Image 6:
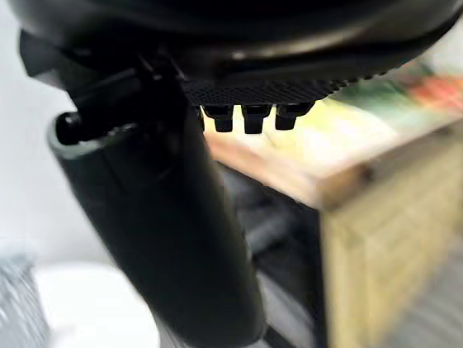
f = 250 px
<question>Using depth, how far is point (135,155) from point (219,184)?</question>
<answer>2.5cm</answer>
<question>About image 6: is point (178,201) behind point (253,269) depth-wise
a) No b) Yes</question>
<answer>a)</answer>
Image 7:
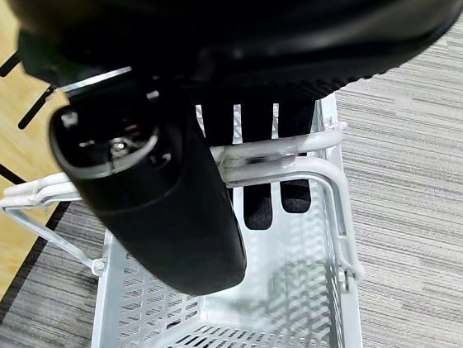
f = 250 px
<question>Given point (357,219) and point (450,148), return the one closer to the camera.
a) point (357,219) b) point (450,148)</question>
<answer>a)</answer>
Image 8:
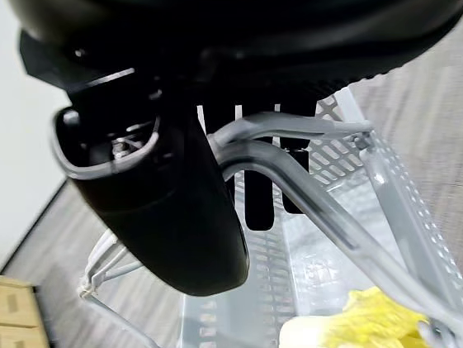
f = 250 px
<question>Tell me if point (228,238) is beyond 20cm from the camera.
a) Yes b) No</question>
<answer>b)</answer>
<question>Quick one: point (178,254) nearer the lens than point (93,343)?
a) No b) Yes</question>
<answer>b)</answer>
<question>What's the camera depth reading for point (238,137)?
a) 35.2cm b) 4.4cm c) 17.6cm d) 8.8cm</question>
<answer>d)</answer>
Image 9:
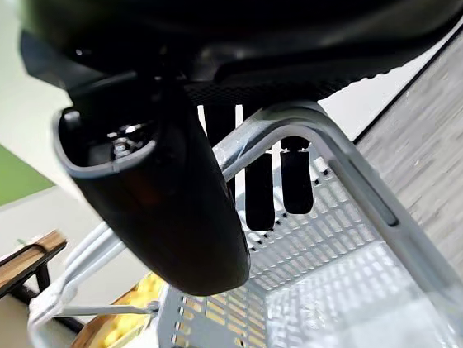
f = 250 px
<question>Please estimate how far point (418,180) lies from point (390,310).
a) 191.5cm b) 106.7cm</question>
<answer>b)</answer>
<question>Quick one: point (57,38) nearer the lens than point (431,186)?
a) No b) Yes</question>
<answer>b)</answer>
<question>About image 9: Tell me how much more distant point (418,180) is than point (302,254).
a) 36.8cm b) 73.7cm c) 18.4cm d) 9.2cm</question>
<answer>b)</answer>
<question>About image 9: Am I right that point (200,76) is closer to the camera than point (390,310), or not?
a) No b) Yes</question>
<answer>b)</answer>
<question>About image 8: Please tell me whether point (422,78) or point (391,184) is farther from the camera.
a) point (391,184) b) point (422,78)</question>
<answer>b)</answer>
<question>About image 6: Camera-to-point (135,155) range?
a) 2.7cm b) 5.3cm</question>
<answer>b)</answer>
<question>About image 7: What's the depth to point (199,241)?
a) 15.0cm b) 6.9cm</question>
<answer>b)</answer>
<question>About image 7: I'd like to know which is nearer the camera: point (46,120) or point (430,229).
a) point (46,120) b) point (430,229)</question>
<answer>a)</answer>
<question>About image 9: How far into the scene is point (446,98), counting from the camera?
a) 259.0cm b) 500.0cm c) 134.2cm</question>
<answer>c)</answer>
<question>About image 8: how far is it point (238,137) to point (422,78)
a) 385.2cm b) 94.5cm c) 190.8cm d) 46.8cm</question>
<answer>b)</answer>
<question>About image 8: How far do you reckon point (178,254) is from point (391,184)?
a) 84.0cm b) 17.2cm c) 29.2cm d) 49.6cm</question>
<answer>b)</answer>
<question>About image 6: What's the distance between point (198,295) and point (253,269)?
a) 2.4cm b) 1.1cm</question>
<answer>a)</answer>
